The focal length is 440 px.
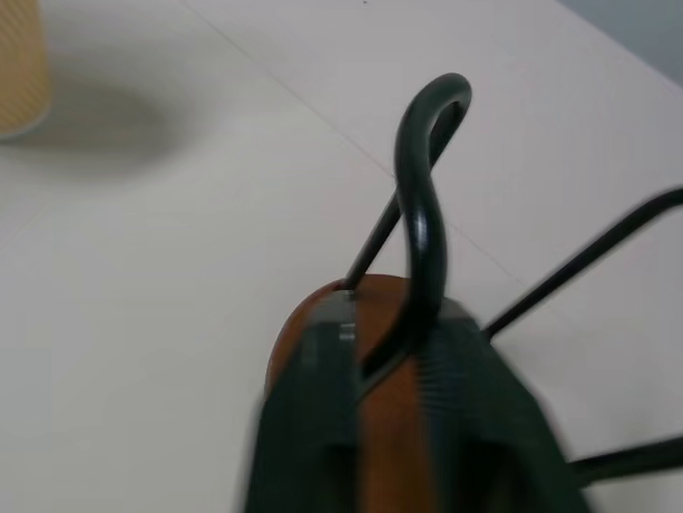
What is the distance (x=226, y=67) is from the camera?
0.866 feet

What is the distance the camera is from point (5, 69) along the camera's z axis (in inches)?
6.54

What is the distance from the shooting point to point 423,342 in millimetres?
73

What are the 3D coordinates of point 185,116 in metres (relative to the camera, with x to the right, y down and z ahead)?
(-0.084, -0.075, 0.234)

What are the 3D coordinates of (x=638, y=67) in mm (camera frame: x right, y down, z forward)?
(325, -207, 484)

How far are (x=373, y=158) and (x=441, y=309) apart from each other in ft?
0.662

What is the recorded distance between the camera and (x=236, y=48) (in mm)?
276

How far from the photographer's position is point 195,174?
21.7 centimetres

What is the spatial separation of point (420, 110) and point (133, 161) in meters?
0.173

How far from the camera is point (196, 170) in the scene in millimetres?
218

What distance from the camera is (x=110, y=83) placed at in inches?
8.94

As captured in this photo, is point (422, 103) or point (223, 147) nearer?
point (422, 103)

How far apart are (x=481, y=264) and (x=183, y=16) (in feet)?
0.784

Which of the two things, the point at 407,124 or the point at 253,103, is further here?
the point at 253,103

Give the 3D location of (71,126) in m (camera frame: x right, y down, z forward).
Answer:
(-0.129, -0.062, 0.206)

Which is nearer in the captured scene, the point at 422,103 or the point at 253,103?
the point at 422,103

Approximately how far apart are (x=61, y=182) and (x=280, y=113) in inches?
4.83

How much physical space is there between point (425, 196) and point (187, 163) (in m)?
0.177

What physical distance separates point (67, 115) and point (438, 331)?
0.216 m

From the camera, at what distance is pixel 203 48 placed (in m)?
0.265

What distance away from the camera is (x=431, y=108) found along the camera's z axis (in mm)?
82
